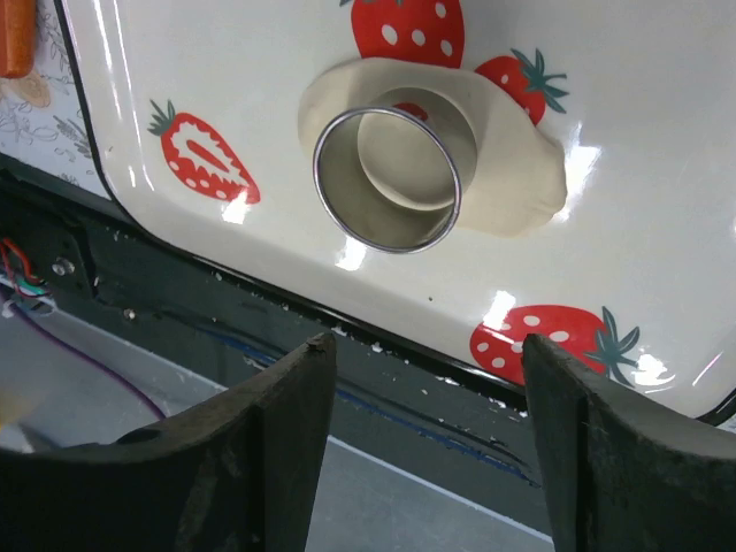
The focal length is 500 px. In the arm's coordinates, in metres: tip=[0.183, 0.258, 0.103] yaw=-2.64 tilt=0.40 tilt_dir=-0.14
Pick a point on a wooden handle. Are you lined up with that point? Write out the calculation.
Wooden handle: at (5, 40)
Going straight down, the gripper lands at: (496, 203)
Error right in the image ≈ -0.241 m
Error up in the image ≈ 0.056 m
Image right, in the arm's axes = (cos(yaw), sin(yaw)) = (cos(-2.64), sin(-2.64)) = (-0.877, -0.481)
Image up, in the arm's axes = (-sin(yaw), cos(yaw)) = (0.481, -0.877)
Move = error right × image right + error up × image up = -0.241 × (-0.877, -0.481) + 0.056 × (0.481, -0.877) = (0.238, 0.067) m
Goal = tip + move = (0.183, 0.258) + (0.238, 0.067) = (0.421, 0.325) m
Length of the move = √(0.238² + 0.067²) = 0.247 m
Lined up (within 0.02 m)? 0.247 ≥ 0.02, so no
